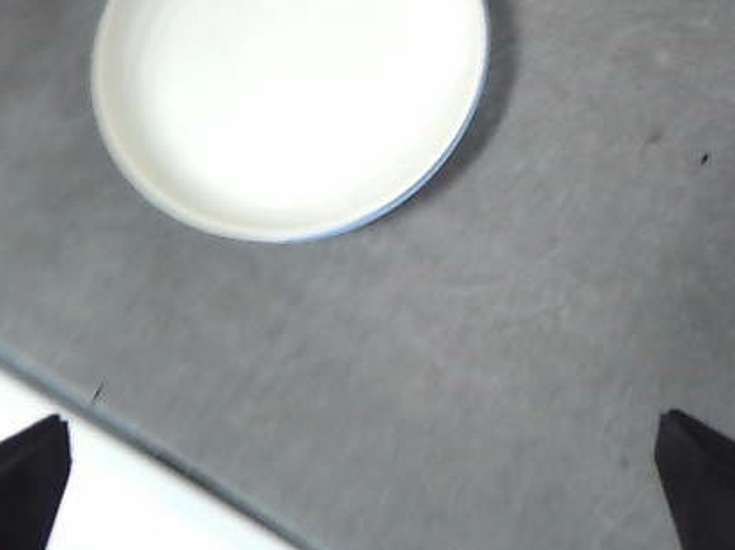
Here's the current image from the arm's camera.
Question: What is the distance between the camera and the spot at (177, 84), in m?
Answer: 0.436 m

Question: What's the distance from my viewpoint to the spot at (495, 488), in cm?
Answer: 37.5 cm

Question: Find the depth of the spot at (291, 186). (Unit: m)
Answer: 0.411 m

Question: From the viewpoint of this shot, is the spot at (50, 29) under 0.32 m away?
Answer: No

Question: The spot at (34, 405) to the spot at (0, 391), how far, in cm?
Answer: 2.2 cm

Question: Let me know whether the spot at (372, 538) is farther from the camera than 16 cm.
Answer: Yes

